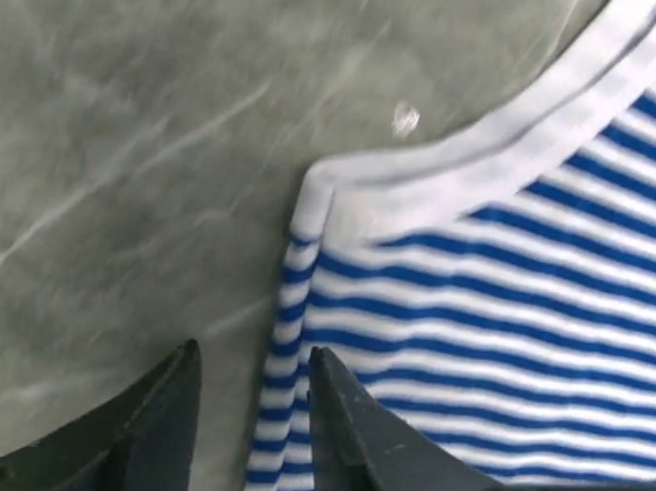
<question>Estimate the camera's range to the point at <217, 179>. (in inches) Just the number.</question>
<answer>5.3</answer>
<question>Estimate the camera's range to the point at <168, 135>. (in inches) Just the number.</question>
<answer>5.0</answer>
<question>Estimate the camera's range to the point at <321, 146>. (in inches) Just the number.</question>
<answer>5.6</answer>
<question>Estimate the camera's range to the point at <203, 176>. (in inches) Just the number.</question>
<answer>5.3</answer>
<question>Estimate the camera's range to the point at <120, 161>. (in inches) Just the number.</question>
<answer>5.0</answer>
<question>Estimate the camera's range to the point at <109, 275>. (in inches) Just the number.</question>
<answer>5.2</answer>
